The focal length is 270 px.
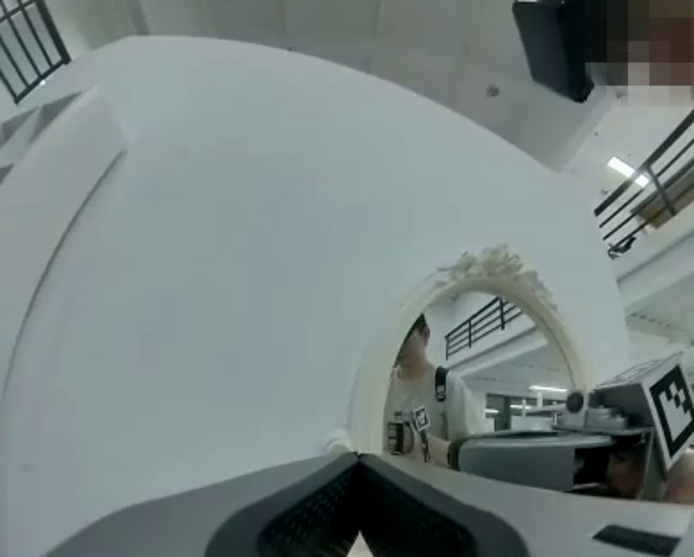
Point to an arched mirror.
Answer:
(495, 334)

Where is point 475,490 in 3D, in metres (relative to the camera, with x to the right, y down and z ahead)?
(0.039, 0.063, 0.061)

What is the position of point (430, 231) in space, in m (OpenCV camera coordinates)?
(0.204, -0.119, 0.645)

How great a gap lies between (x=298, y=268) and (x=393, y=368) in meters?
0.29

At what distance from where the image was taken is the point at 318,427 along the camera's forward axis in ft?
1.41

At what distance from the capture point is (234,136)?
2.661ft

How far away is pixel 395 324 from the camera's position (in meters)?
0.49

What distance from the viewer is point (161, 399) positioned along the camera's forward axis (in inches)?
17.16

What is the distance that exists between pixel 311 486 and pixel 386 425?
0.41 metres

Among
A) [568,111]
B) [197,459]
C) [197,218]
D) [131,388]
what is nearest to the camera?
[197,459]

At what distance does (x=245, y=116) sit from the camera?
871 mm

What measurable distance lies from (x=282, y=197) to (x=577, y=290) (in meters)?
0.83

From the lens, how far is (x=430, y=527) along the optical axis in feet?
0.17

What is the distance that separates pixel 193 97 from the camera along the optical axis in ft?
3.14

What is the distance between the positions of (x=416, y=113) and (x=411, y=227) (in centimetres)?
57.0

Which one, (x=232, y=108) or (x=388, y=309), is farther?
(x=232, y=108)

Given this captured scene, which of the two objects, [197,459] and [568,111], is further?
[568,111]

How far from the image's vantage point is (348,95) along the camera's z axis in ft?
3.12
